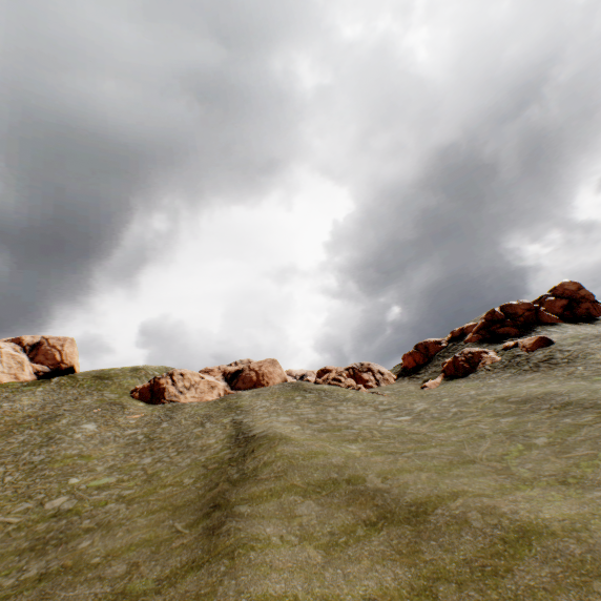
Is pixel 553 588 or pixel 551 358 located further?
pixel 551 358

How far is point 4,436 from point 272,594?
40.4 m

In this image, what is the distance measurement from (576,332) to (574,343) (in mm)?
8746

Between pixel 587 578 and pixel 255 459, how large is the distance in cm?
1466

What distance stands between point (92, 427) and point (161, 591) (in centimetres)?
3224

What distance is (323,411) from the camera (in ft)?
103

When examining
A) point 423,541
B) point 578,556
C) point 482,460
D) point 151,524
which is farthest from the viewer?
point 482,460

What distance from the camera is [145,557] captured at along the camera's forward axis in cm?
1200

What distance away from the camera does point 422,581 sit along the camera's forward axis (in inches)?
346

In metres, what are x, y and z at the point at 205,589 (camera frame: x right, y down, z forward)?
(-2.72, 8.30, 9.18)

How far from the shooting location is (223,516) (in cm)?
1299

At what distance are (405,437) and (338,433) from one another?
462 centimetres

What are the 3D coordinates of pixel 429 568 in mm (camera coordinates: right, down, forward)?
(3555, 7489, 9152)

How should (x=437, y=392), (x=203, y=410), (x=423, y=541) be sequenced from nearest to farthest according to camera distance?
(x=423, y=541), (x=437, y=392), (x=203, y=410)

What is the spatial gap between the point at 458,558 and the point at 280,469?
30.6 feet

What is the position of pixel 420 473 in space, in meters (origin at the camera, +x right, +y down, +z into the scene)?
(5.38, 7.84, 14.98)

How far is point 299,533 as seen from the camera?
11.7 meters

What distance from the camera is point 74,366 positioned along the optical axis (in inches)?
2762

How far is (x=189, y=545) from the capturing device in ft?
39.2

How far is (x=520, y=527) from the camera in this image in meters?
9.72

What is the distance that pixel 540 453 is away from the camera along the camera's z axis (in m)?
15.6

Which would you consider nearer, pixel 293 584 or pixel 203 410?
pixel 293 584

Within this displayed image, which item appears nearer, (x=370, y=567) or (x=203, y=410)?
(x=370, y=567)
